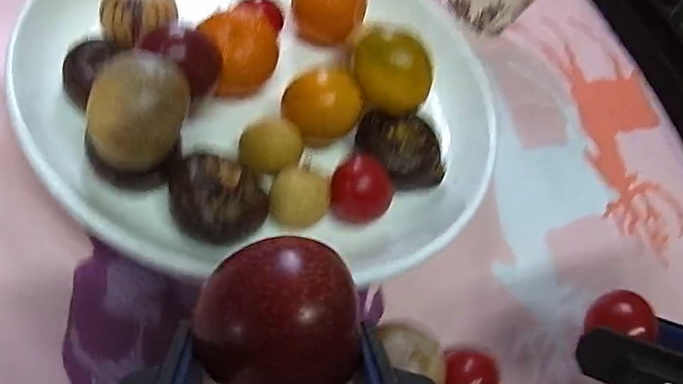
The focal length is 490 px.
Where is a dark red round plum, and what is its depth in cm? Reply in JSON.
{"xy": [276, 321], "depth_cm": 10.0}
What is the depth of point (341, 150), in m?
0.250
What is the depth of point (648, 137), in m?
0.330
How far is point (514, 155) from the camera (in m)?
0.288
